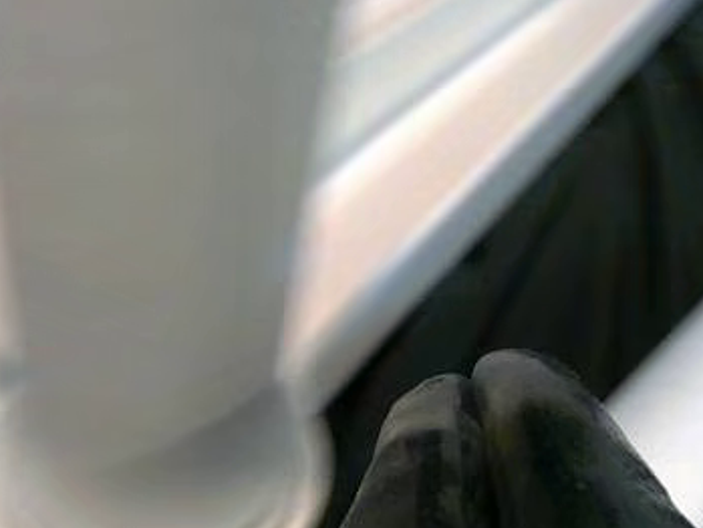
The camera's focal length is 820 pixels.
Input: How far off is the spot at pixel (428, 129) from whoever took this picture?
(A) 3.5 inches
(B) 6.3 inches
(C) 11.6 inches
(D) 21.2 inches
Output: C
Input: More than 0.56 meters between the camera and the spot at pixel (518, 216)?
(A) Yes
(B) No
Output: B
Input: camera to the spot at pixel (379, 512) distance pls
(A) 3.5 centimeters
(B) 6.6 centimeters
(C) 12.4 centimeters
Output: B
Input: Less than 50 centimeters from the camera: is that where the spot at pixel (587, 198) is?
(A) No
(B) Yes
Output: B
